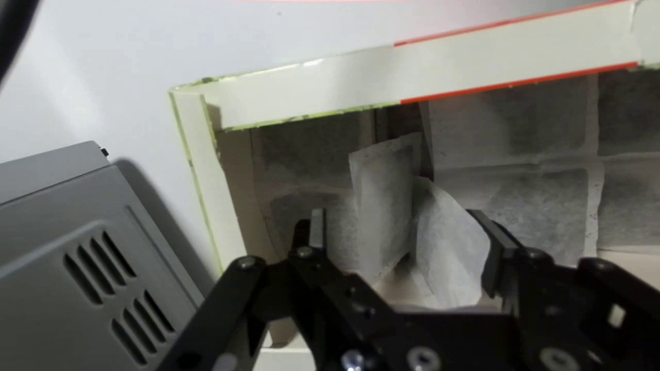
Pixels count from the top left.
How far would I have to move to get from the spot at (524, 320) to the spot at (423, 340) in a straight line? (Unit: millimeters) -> 28
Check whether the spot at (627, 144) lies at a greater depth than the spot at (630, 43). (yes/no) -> yes
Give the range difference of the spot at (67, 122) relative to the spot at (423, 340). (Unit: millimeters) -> 221
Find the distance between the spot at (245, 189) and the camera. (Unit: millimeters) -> 202
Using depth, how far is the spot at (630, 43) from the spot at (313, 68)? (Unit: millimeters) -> 99
